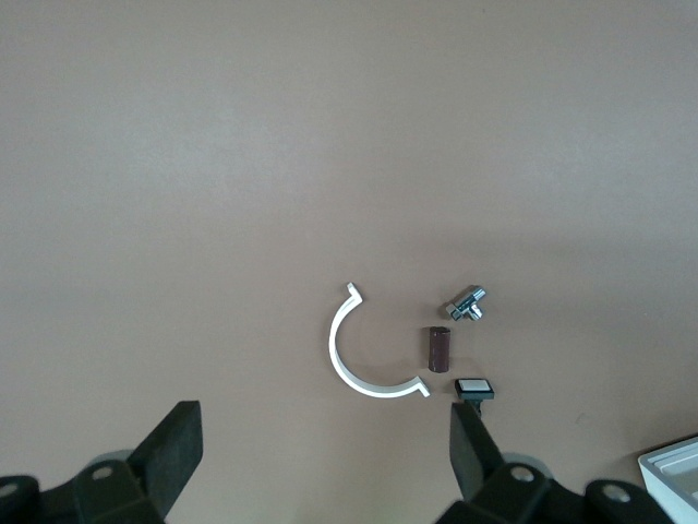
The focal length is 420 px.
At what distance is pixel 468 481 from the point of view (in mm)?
133

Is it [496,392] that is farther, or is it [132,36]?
[496,392]

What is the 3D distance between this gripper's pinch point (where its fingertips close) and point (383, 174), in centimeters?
46.3

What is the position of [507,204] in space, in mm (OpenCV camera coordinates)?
(217, -87, 590)

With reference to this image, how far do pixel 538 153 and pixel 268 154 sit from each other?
37.0cm

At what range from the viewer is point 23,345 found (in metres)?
0.626

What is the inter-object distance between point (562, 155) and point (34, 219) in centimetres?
74.5

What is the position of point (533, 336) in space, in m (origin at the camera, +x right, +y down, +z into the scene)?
(0.269, 0.104, 0.623)

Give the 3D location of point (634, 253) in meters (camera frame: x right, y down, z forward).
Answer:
(0.405, -0.018, 0.602)

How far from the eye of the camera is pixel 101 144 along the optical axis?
576mm

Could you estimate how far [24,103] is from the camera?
56.6 cm

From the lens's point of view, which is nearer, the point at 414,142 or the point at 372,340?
the point at 414,142

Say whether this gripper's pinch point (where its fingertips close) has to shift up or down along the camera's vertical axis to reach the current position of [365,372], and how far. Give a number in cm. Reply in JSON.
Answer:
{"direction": "down", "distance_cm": 9.7}

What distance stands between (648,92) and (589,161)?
11.5cm

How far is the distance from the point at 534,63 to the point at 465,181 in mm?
177

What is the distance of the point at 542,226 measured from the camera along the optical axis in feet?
1.953

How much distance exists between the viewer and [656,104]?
0.567 m

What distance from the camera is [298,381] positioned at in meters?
0.636

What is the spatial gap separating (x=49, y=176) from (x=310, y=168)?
0.364 meters

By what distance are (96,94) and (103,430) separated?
49.5 centimetres

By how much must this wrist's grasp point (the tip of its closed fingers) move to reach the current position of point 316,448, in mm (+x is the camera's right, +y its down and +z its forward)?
(-45, 220, 490)

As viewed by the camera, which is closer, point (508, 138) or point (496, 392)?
point (508, 138)

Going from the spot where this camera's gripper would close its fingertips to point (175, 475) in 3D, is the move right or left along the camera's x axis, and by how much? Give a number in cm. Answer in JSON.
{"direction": "left", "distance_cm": 4.4}

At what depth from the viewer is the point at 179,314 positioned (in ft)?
2.029

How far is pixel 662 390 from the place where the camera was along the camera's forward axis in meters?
0.639
